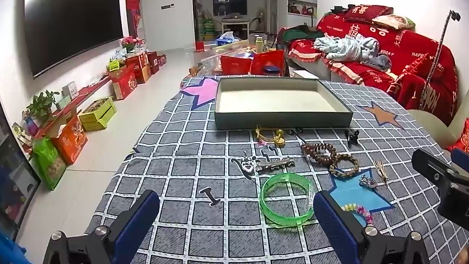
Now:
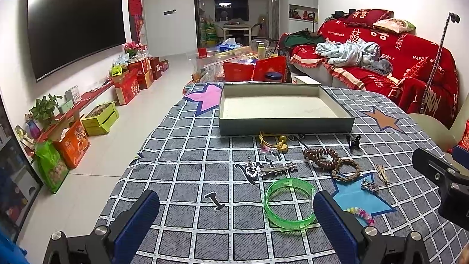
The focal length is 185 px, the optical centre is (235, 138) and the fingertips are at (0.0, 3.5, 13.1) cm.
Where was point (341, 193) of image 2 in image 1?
[339, 189]
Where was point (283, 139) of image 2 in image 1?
[280, 133]
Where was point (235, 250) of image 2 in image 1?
[231, 247]
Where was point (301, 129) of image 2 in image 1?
[299, 123]
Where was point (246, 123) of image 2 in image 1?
[243, 117]
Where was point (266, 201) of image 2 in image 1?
[262, 196]
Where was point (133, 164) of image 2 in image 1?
[128, 159]
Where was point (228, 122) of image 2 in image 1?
[224, 116]
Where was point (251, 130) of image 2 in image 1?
[247, 124]
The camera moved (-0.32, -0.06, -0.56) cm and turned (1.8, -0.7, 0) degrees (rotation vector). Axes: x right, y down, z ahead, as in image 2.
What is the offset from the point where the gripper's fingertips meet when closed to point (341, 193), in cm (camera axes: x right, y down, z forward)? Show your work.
Same point in image 1: (339, 189)
Lens distortion: too large to triangulate
Depth by eye: about 22.7 cm
Right of the camera: about 15.3 cm
Down from the camera: about 8.0 cm
From the fingertips = (right, down, depth) - fingertips = (15.3, 8.0, 22.7) - (0.0, 3.5, 13.1) = (15.3, 4.5, 9.6) cm
Between the fingers? no
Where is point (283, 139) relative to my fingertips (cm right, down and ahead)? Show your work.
Same point in image 1: (280, 133)
Lens distortion: small
Without the rotation = (280, 133) rotated by (-1.8, 0.7, 0) degrees = (282, 139)
Disparity in x = 282 - 283 = -1 px, too small to triangulate
Depth by eye: about 32.7 cm
Right of the camera = (x - centre x) * depth / focal length = (283 - 235) * 32.7 / 185 = 8.5 cm
Down from the camera = (y - centre y) * depth / focal length = (139 - 138) * 32.7 / 185 = 0.2 cm
From the fingertips = (right, down, depth) - fingertips = (8.5, 0.2, 32.7) - (0.0, 3.5, 13.1) = (8.5, -3.3, 19.6) cm
Between the fingers? no
